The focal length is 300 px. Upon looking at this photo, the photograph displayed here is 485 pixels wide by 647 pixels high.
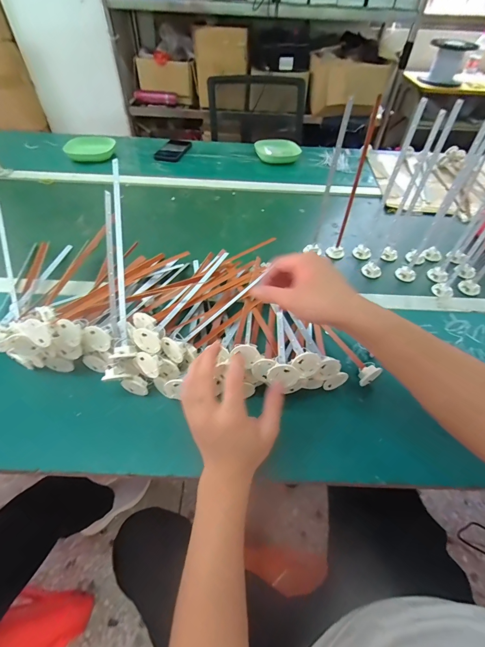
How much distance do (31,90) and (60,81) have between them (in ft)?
0.62

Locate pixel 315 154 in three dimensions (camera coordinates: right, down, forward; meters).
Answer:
(0.248, -0.578, 1.035)

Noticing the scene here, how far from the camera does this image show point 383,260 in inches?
26.79

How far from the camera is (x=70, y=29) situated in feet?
5.74

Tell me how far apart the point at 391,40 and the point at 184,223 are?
2368mm

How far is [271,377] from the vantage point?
1.213 ft

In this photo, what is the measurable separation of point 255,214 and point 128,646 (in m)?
1.21

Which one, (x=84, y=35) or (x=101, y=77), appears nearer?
(x=84, y=35)

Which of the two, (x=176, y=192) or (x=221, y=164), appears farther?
(x=221, y=164)

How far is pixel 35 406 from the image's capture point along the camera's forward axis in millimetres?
433

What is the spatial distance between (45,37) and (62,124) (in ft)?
1.56

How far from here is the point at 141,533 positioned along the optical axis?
557mm

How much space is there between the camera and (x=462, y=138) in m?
1.84

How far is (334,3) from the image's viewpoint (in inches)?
60.98

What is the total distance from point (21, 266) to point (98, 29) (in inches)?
77.12

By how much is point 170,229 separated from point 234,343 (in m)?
0.45

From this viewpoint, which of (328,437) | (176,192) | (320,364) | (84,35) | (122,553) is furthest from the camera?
(84,35)

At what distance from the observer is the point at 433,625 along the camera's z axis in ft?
1.13

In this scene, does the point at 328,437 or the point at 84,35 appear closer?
the point at 328,437

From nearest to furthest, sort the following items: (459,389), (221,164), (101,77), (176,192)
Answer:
(459,389)
(176,192)
(221,164)
(101,77)

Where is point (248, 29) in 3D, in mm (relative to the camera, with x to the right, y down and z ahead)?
(36, -1670, 1720)

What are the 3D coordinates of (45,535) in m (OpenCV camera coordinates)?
(-0.394, 0.425, 0.606)

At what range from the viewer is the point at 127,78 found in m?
1.81
